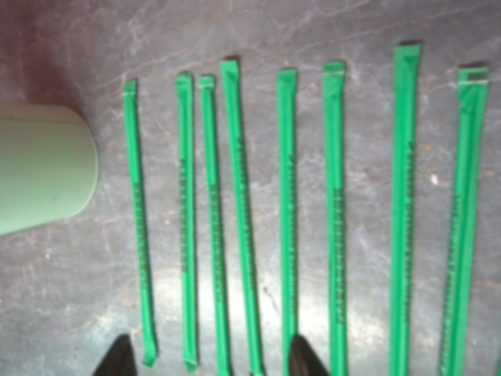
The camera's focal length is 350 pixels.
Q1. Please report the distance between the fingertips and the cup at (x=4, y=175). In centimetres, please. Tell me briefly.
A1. 21.8 cm from the fingertips.

